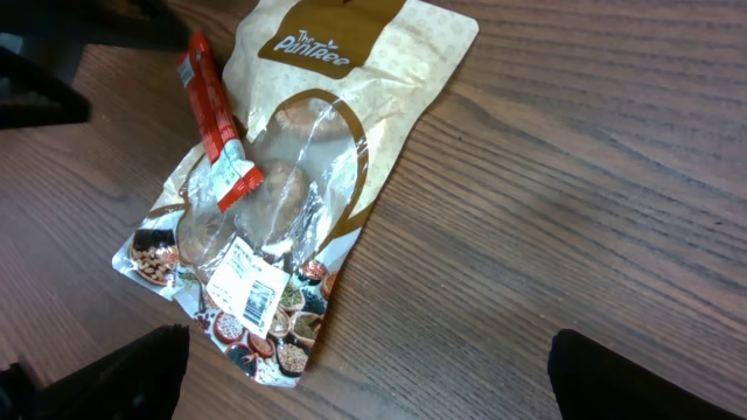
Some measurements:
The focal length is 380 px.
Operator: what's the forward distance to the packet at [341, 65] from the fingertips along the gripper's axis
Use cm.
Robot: About 13.9 centimeters, forward only.
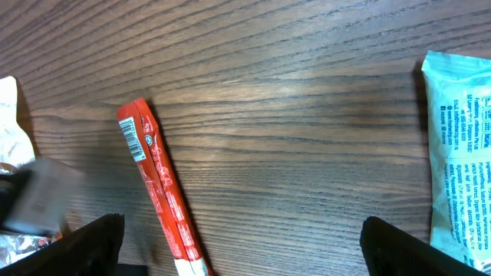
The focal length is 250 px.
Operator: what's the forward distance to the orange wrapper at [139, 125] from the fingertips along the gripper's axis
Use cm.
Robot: About 9.1 centimeters, forward only.
